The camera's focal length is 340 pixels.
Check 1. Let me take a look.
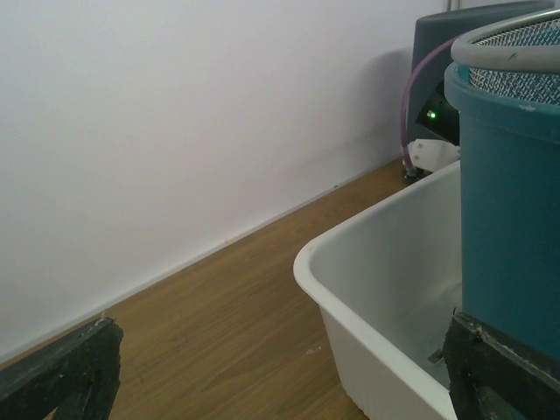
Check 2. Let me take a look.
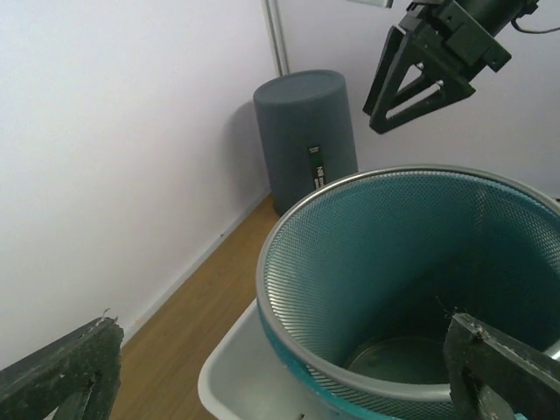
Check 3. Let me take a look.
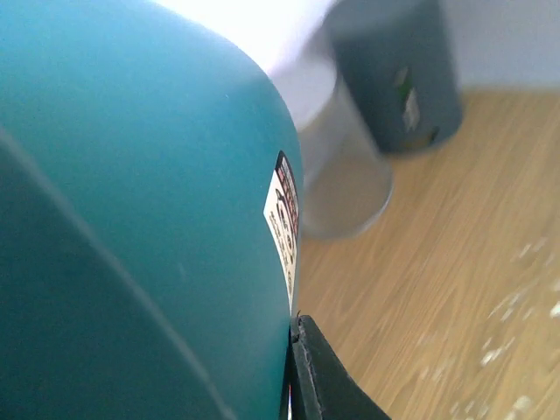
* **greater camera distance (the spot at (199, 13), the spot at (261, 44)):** The spot at (261, 44).
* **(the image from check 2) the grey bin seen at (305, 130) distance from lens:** 65.8 cm.
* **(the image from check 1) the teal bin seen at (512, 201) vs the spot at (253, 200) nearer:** The teal bin seen at (512, 201).
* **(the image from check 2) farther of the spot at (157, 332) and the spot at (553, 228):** The spot at (157, 332).
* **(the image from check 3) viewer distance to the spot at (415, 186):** 66.9 cm.
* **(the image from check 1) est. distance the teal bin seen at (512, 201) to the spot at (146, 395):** 38.7 cm.
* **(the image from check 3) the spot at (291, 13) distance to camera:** 67.3 cm.
